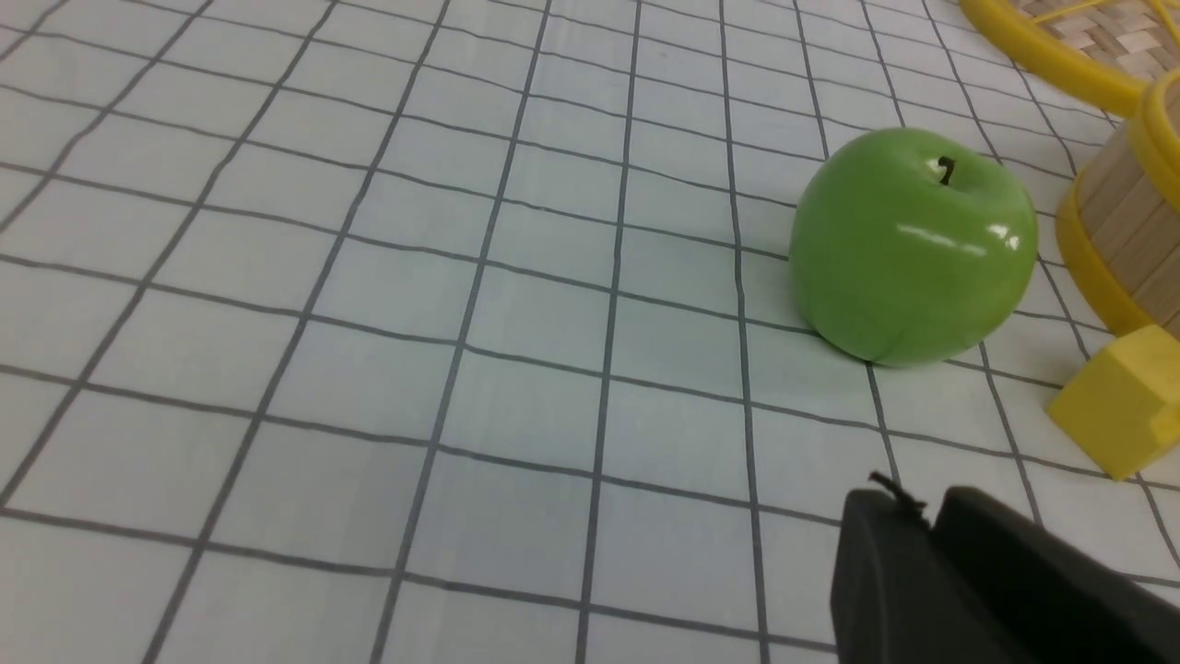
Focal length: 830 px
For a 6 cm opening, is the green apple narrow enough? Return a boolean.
False
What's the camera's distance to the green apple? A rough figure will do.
26 cm
